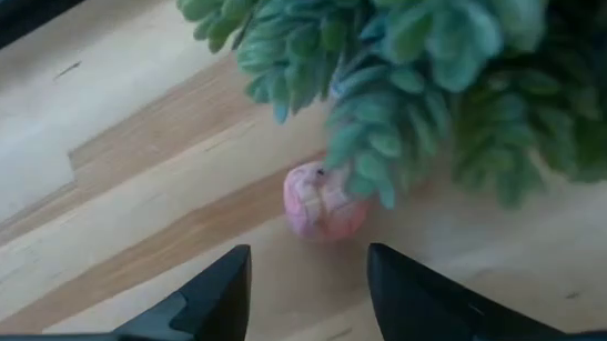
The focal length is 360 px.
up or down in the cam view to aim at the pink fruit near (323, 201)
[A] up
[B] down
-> A
